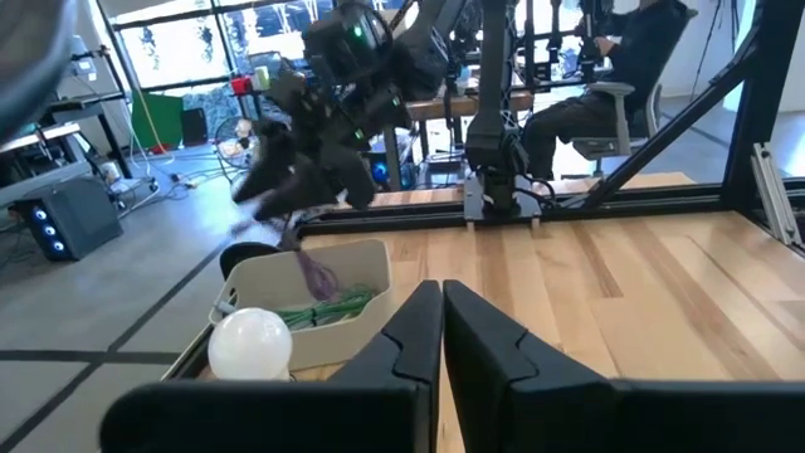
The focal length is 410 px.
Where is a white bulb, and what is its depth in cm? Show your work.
Position in the image: (249, 347)
Endpoints: (209, 344), (291, 344)
Span in pixels = 291 − 209 = 82 px
Actual span ≈ 5.5 cm
Distance from the camera = focal length × actual span / span in pixels = 410 × 5.5 / 82 = 27.5 cm
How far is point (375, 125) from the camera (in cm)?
45.0
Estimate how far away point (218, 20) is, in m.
3.608
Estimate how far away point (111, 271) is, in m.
2.580
